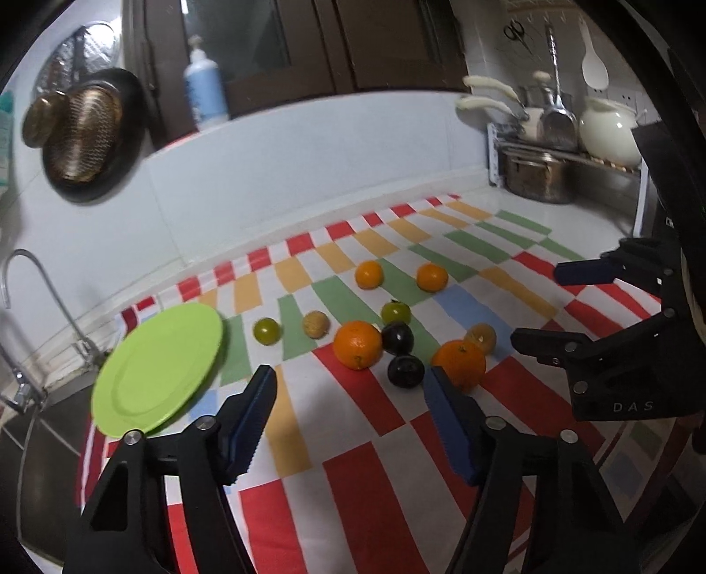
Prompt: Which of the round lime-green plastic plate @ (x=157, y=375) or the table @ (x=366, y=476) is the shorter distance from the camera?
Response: The table

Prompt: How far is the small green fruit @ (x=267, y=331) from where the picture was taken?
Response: 10.4 in

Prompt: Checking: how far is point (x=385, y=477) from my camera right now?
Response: 5.8 in

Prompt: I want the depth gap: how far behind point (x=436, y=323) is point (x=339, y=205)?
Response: 8.6 in

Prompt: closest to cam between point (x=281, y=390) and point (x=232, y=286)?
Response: Point (x=281, y=390)

